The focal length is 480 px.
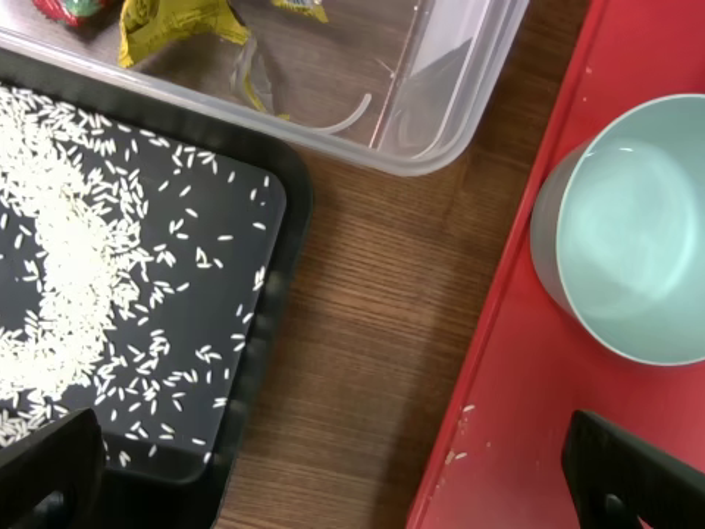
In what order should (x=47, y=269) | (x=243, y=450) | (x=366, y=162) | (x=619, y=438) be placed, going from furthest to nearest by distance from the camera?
(x=243, y=450) → (x=47, y=269) → (x=366, y=162) → (x=619, y=438)

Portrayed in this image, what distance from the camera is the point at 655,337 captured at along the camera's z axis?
245mm

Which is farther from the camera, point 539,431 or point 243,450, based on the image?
point 539,431

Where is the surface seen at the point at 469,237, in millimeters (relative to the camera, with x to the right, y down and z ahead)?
(60, -14, 249)

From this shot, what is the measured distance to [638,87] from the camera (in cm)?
25.1

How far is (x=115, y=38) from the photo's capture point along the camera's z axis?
20.9cm

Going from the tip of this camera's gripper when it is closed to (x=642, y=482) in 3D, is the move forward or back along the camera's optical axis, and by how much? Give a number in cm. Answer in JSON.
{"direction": "back", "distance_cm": 2.2}

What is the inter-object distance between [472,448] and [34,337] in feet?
0.747

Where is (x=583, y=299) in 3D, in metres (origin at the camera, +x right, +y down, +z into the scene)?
(0.123, 0.018, 0.258)

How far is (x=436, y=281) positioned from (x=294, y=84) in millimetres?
120

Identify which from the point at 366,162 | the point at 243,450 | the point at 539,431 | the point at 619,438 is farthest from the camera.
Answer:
the point at 539,431

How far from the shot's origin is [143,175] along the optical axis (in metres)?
0.217

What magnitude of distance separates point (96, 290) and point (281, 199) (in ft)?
0.317

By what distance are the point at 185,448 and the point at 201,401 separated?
0.026 meters

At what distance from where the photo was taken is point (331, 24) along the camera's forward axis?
0.225 m

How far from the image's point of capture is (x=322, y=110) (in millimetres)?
228

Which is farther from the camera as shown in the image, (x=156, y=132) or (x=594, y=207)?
(x=594, y=207)

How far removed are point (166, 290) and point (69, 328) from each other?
0.048 metres

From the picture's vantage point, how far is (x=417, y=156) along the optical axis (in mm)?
141

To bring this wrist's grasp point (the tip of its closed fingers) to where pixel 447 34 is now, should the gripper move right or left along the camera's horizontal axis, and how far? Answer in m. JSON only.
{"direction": "right", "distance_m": 0.039}

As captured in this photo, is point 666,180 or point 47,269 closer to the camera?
point 47,269

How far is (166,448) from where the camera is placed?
233 mm

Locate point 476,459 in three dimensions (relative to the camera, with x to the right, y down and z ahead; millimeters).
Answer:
(67, 106, 261)

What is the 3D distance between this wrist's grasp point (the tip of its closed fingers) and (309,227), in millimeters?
151

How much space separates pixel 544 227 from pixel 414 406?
0.113m

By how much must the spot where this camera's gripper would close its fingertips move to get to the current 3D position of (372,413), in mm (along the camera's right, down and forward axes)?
(14, 44, 156)

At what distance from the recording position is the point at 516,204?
25.1 cm
